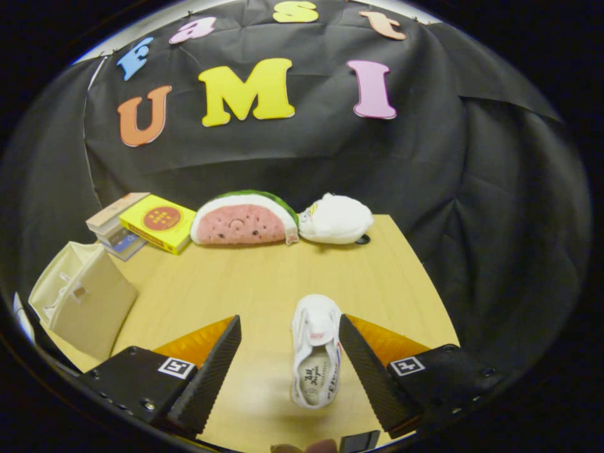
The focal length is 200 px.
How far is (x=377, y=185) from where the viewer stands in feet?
2.445

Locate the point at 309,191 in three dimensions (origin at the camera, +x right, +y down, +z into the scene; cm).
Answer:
(2.8, -15.0, 75.2)

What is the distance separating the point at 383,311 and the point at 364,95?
75.2cm

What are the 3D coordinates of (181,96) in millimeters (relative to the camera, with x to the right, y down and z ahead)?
(-462, -589, 514)

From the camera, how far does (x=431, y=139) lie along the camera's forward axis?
623 millimetres

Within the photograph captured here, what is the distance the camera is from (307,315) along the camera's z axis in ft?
0.849

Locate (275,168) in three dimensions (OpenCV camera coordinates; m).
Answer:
(-0.095, -0.238, 0.701)

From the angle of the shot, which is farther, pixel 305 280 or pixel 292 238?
pixel 292 238

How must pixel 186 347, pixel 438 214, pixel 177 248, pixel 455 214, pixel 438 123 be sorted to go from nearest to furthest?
pixel 186 347 → pixel 177 248 → pixel 438 123 → pixel 455 214 → pixel 438 214

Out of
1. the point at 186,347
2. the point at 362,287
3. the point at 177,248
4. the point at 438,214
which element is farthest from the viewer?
the point at 438,214

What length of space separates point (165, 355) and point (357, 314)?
0.329m

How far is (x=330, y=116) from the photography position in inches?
23.73

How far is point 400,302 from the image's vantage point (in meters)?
0.342

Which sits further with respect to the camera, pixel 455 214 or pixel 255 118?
pixel 455 214

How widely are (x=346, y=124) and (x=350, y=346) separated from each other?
0.728 m

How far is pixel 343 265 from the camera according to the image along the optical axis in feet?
1.502

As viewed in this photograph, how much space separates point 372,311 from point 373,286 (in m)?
0.071

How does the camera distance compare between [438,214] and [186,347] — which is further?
[438,214]

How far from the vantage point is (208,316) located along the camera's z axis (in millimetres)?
311

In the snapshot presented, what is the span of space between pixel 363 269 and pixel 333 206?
0.184 metres

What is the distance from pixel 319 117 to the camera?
605mm

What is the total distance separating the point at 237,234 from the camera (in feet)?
1.622

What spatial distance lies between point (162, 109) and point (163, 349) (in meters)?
0.921
